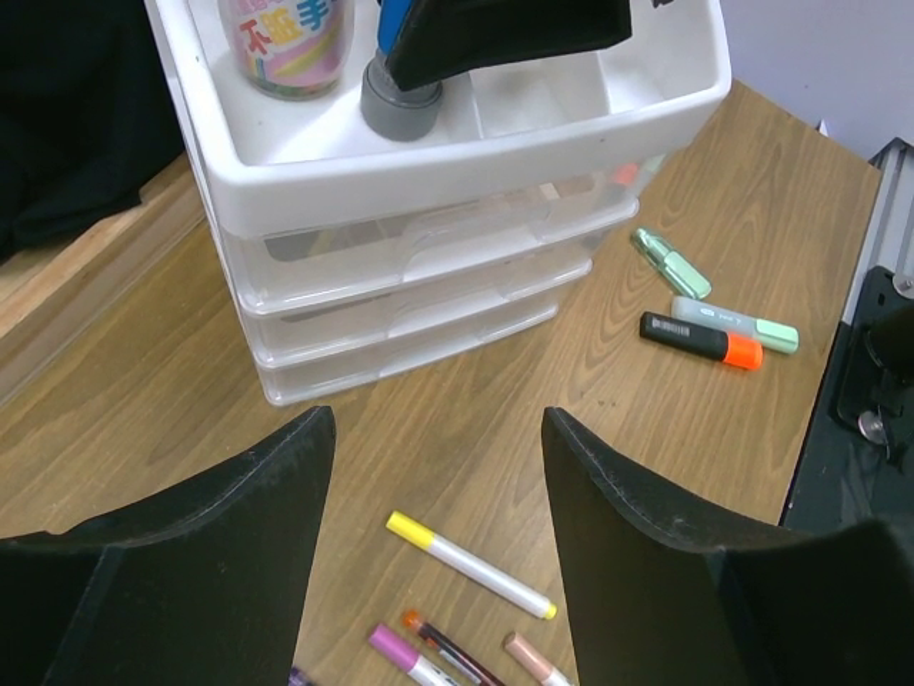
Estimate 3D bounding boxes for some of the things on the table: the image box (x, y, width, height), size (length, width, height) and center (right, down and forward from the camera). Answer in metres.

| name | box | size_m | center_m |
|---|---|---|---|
| black and orange highlighter | [640, 312, 123, 58] | [0.107, 0.025, 0.018] | [0.205, 0.000, 0.469] |
| green highlighter | [671, 296, 129, 58] | [0.114, 0.021, 0.019] | [0.241, -0.014, 0.484] |

